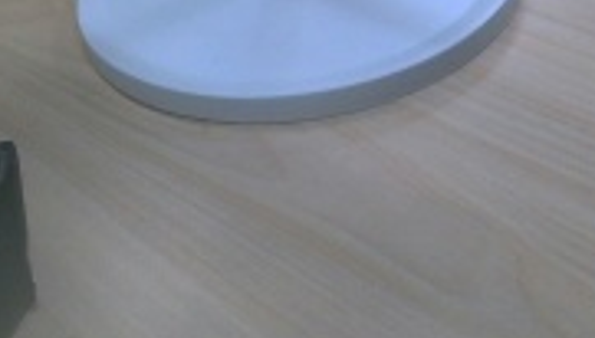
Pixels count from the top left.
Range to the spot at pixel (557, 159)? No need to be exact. 24 cm
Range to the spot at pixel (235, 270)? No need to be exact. 22 cm
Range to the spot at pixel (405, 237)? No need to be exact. 22 cm
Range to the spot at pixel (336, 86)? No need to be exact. 26 cm
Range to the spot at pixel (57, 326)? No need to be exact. 22 cm
